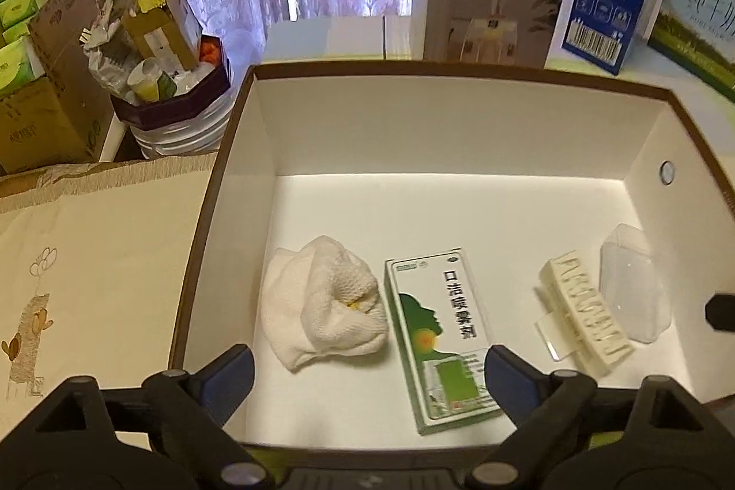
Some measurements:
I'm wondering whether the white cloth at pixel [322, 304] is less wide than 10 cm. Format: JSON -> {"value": true}
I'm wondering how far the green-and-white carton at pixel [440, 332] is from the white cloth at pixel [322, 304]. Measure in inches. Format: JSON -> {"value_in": 3.0}
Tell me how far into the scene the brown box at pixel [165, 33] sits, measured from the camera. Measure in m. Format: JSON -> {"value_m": 0.756}
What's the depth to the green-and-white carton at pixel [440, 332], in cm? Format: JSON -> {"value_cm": 25.9}
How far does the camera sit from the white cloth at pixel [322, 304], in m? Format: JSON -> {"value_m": 0.240}
